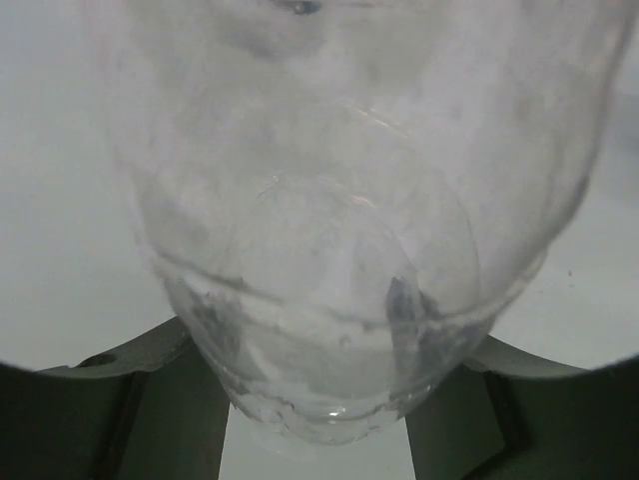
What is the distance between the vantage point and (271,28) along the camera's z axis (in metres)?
0.371

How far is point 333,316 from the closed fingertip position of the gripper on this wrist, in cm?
13.6

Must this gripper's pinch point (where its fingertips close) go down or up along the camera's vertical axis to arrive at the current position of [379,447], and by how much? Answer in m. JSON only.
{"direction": "down", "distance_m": 0.114}

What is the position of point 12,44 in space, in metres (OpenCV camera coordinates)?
(-0.332, -0.203, 0.411)

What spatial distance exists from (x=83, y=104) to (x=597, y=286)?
46.3 centimetres

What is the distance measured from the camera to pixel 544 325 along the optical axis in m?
0.258

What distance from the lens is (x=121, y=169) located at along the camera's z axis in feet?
1.105

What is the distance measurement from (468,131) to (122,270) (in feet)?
1.004

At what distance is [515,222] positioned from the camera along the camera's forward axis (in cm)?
30.6

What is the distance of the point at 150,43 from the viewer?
15.15 inches

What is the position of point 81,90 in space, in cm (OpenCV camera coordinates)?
(-23.8, -14.2, 37.7)

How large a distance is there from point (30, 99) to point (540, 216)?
483mm

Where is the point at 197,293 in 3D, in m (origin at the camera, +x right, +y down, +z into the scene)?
(-0.096, 0.043, 0.291)

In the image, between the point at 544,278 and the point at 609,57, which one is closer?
the point at 544,278

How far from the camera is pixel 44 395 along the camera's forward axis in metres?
0.044

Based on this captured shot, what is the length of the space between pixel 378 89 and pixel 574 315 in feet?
0.785

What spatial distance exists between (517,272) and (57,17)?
0.529m

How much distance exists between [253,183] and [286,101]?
0.288 feet

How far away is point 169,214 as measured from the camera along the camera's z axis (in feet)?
1.038

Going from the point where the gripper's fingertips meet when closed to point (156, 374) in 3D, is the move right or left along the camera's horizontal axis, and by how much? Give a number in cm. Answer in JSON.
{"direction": "left", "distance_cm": 3.0}

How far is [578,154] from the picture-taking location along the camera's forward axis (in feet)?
1.052

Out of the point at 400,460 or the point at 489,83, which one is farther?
the point at 489,83

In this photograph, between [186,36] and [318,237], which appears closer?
[318,237]

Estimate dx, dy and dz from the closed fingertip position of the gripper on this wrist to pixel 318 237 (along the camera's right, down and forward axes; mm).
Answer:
(-2, -17, 151)

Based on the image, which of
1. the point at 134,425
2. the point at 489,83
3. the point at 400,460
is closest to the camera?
the point at 134,425

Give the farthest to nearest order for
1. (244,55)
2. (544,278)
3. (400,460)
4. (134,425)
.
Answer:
1. (244,55)
2. (544,278)
3. (400,460)
4. (134,425)

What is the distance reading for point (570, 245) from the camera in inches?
10.88
